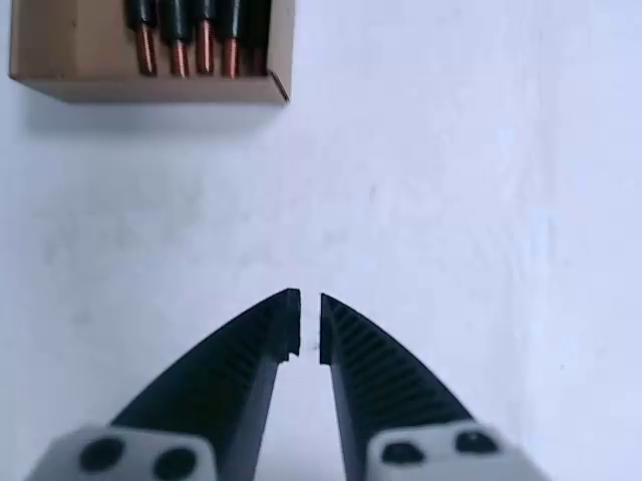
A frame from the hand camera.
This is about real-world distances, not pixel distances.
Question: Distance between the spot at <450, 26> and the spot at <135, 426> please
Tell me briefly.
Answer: Estimated: 26.8 cm.

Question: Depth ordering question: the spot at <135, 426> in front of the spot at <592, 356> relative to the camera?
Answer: Yes

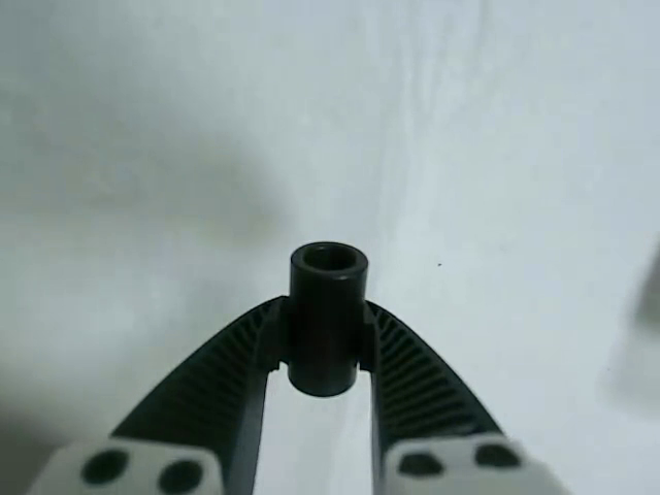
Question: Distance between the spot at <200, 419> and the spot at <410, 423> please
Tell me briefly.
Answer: Estimated: 3.8 cm.

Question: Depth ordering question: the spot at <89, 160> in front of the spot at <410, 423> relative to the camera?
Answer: No

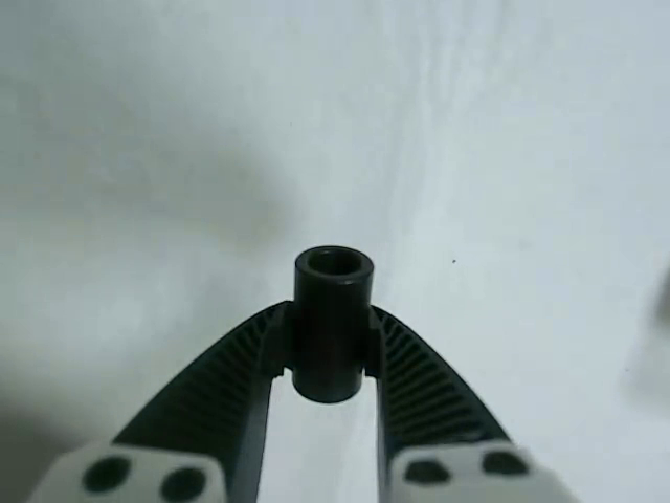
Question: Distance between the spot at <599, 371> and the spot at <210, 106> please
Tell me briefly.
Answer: Estimated: 16.9 cm.

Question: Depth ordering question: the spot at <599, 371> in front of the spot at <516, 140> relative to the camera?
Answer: No

